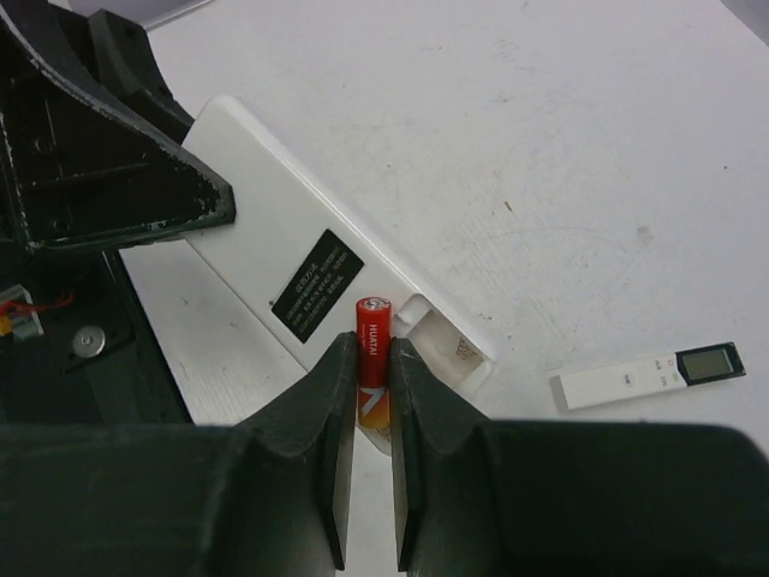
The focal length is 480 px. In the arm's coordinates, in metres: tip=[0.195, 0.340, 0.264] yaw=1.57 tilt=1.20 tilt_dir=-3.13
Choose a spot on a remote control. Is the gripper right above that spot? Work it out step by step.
Remote control: pixel (258, 204)
Spot straight below the gripper: (372, 346)
Offset right in the image: about -0.038 m
Offset up in the image: about 0.045 m
Image right, in the arm's axes = (cos(yaw), sin(yaw)) = (cos(1.57), sin(1.57)) = (0.001, 1.000)
Image up, in the arm's axes = (-sin(yaw), cos(yaw)) = (-1.000, 0.001)
Move = offset right * image right + offset up * image up = -0.038 * (0.001, 1.000) + 0.045 * (-1.000, 0.001) = (-0.045, -0.038) m
New position = tip + move = (0.195, 0.340) + (-0.045, -0.038) = (0.150, 0.302) m
Length of the move = sqrt((-0.045)^2 + (-0.038)^2) = 0.059 m
Lined up (within 0.02 m)? 0.059 >= 0.02, so no
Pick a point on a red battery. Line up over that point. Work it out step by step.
Red battery: pixel (373, 343)
Spot straight below the gripper: (372, 346)
Offset right in the image: about 0.000 m
Offset up in the image: about -0.001 m
Image right, in the arm's axes = (cos(yaw), sin(yaw)) = (cos(1.57), sin(1.57)) = (0.001, 1.000)
Image up, in the arm's axes = (-sin(yaw), cos(yaw)) = (-1.000, 0.001)
Move = offset right * image right + offset up * image up = 0.000 * (0.001, 1.000) + (-0.001) * (-1.000, 0.001) = (0.001, 0.000) m
New position = tip + move = (0.195, 0.340) + (0.001, 0.000) = (0.196, 0.340) m
Length of the move = sqrt(0.001^2 + 0.000^2) = 0.001 m
Lined up to begin with (within 0.02 m)? 0.001 < 0.02, so yes
